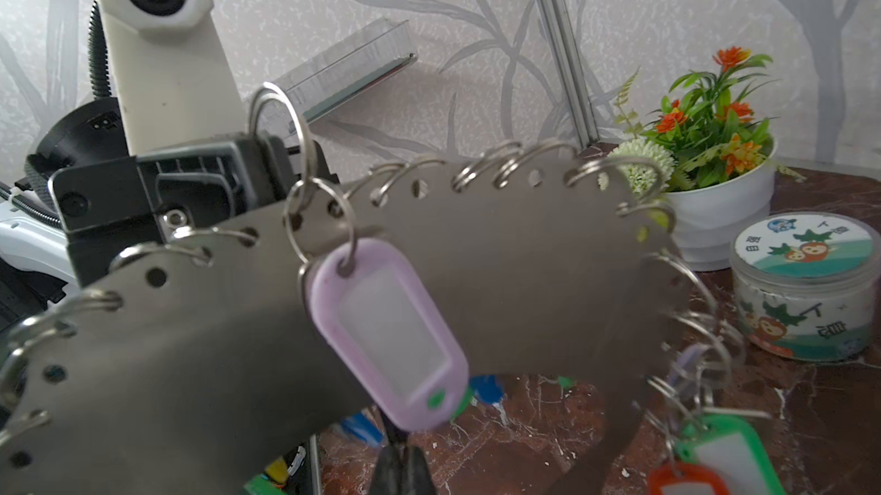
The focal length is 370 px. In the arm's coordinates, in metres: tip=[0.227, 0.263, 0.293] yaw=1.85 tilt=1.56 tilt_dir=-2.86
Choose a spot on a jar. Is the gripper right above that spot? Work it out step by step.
Jar: pixel (806, 259)
Going straight down, the gripper lands at: (392, 462)
Offset right in the picture ≈ 0.263 m
Offset up in the picture ≈ 0.190 m
Picture right, in the arm's axes = (cos(yaw), sin(yaw)) = (cos(1.85), sin(1.85)) = (-0.276, 0.961)
Picture up, in the arm's axes = (-sin(yaw), cos(yaw)) = (-0.961, -0.276)
Move = offset right · picture right + offset up · picture up = 0.263 · (-0.276, 0.961) + 0.190 · (-0.961, -0.276) = (-0.255, 0.200) m
Goal = tip + move = (0.227, 0.263) + (-0.255, 0.200) = (-0.028, 0.463) m
Distance to move = √((-0.255)² + 0.200²) = 0.324 m
Lined up (within 0.02 m)? 0.324 ≥ 0.02, so no
